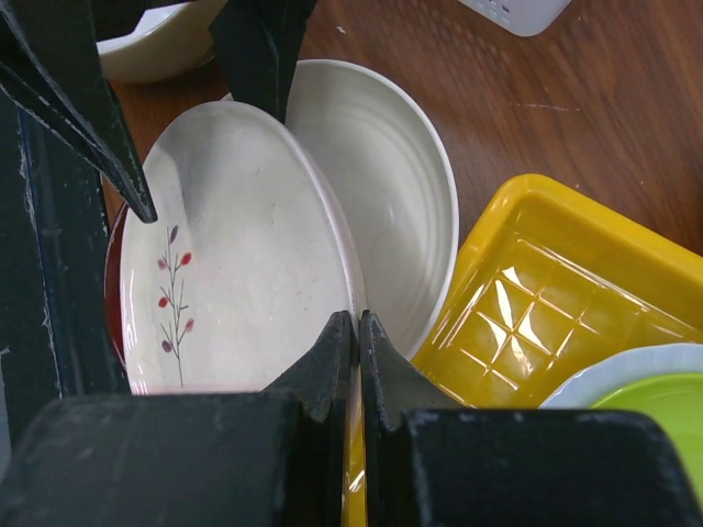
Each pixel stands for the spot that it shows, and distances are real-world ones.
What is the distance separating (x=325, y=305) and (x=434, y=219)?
0.083m

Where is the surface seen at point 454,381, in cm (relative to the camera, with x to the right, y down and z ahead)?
(5.8, 6.9, 26.9)

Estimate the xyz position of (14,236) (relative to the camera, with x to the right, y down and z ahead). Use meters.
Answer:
(-0.287, -0.028, 0.355)

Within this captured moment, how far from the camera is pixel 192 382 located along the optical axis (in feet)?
0.709

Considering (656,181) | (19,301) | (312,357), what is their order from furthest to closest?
(19,301), (656,181), (312,357)

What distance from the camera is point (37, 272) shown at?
0.345 metres

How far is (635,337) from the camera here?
25.1cm

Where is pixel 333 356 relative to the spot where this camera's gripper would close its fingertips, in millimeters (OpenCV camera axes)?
(-5, 2, -49)

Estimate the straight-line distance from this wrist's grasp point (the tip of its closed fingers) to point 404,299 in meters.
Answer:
0.073

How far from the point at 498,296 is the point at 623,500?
251 millimetres

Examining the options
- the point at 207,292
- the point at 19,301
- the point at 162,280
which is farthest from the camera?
the point at 19,301

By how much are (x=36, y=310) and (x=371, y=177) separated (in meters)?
0.294

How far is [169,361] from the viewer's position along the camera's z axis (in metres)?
0.226

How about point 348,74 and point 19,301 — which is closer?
point 348,74

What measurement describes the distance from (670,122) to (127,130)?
304mm

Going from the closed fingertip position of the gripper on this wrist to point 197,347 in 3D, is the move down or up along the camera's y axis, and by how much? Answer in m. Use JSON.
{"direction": "down", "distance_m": 0.021}

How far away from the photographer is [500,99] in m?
0.292

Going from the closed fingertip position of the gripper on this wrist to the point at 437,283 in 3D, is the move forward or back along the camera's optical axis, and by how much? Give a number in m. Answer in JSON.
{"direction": "forward", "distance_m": 0.060}

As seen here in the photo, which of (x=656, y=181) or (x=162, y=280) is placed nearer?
(x=162, y=280)

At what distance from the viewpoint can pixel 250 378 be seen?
0.191 metres

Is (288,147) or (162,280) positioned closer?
(288,147)

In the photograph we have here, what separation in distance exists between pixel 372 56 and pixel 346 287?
23.3 cm

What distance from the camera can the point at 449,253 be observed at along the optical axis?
206 mm

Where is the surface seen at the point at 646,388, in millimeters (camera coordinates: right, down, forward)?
(140, 58, 209)

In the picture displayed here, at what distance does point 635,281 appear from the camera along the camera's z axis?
236 mm

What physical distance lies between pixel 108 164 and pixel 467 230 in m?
0.205

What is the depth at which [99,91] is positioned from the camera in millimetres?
145
